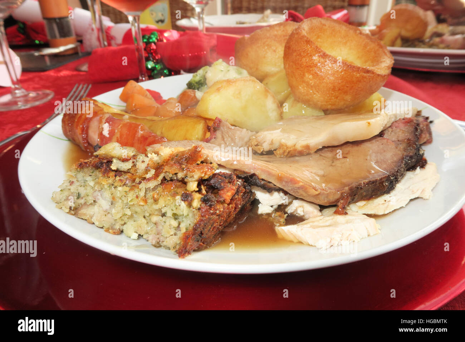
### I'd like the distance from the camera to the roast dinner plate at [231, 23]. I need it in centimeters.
That's 71.1cm.

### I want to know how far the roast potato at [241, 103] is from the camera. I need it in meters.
It's roughly 0.340m from the lens.

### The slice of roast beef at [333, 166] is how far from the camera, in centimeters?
29.4cm.

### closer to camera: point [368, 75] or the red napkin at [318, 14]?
Point [368, 75] is nearer the lens.

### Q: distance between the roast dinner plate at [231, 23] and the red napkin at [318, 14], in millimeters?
Just about 160mm.

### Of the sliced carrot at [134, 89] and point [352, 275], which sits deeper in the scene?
The sliced carrot at [134, 89], it's more distant.

